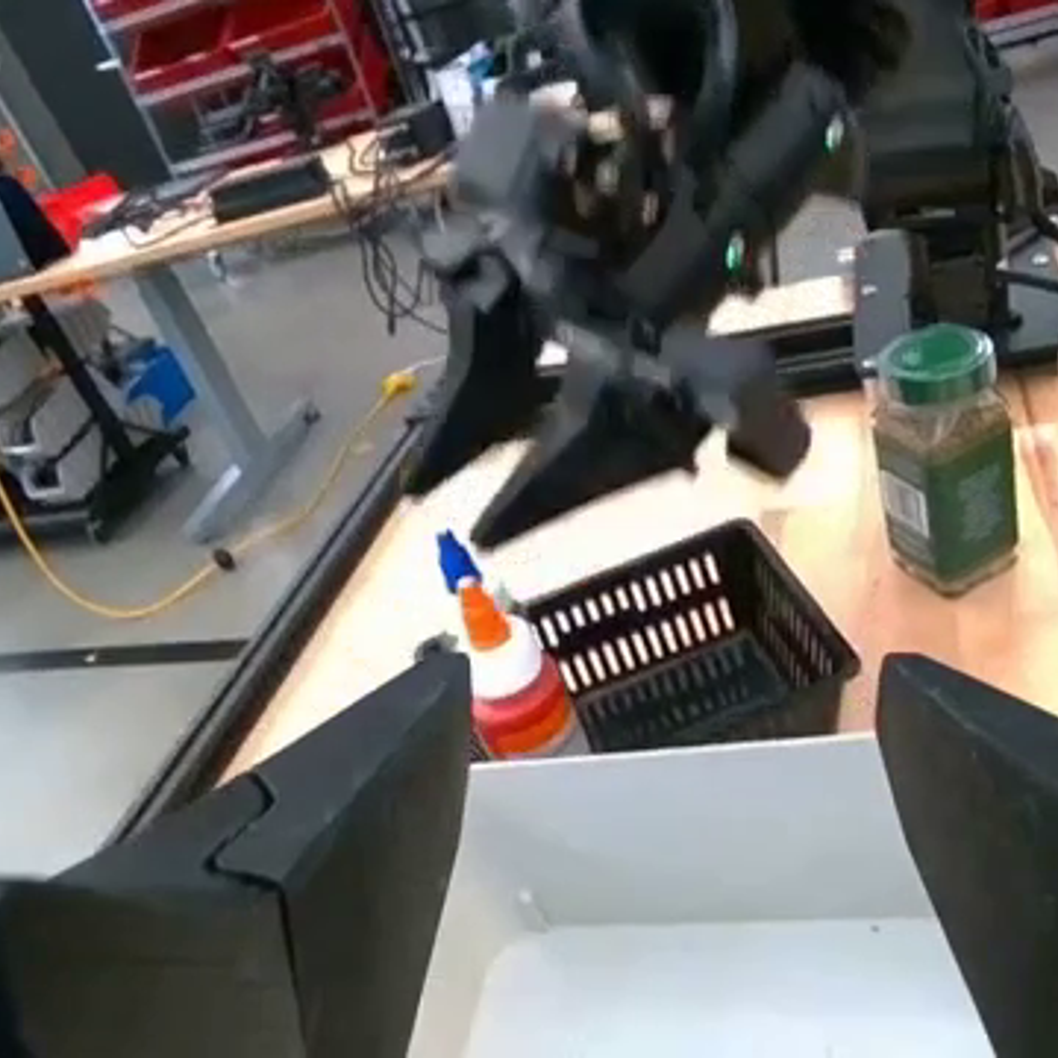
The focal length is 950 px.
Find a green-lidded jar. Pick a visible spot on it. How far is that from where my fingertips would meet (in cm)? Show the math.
Where the fingertips would meet: at (683, 703), depth ≈ 11.0 cm
Green-lidded jar: at (944, 421), depth ≈ 37.2 cm
Forward = object depth - fingertip depth = 37.2 - 11.0 = 26.2 cm
Right of the fingertips ≈ 12.7 cm
Down from the fingertips ≈ -6.4 cm
Straight-line distance = √(forward² + right² + down²) = √(26.2² + 12.7² + (-6.4)²) = 29.8 cm
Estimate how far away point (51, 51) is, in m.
4.404
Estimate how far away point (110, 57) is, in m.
4.302
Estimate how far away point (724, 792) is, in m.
0.282
